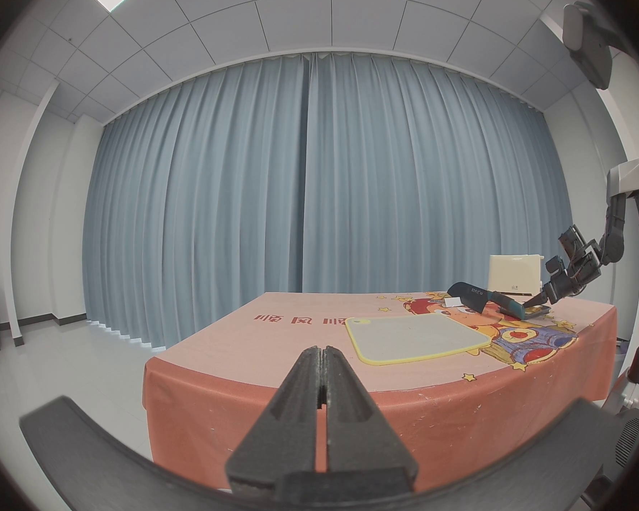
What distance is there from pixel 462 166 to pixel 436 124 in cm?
40.3

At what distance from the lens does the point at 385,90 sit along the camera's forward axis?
1.225 metres

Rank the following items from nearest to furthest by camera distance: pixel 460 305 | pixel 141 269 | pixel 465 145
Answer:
1. pixel 460 305
2. pixel 465 145
3. pixel 141 269

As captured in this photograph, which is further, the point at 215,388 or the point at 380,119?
the point at 380,119

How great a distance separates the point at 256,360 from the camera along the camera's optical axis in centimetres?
24.3

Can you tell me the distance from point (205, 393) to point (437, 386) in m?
0.271

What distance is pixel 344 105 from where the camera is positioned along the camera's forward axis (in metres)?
1.226

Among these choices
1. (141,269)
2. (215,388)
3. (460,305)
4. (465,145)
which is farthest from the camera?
(141,269)

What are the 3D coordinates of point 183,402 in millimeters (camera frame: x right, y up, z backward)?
(-166, -182, -161)

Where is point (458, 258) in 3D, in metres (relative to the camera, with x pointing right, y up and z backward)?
(1.034, -0.025, -1.206)

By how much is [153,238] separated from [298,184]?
132.6 centimetres

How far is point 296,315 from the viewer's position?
1.513ft

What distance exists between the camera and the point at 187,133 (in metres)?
1.285

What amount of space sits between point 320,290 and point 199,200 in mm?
1161

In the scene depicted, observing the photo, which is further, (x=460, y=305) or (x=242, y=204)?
(x=242, y=204)

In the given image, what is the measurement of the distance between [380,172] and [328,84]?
0.923 metres

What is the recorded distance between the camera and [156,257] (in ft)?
4.183

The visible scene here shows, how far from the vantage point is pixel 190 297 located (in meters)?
1.276

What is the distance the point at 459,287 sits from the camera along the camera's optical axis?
0.497 metres

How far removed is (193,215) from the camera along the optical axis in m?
1.266

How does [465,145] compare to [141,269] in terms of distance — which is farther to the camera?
[141,269]

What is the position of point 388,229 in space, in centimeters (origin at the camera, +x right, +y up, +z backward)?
(47.0, 17.8, -122.5)

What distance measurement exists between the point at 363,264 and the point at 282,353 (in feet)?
3.322
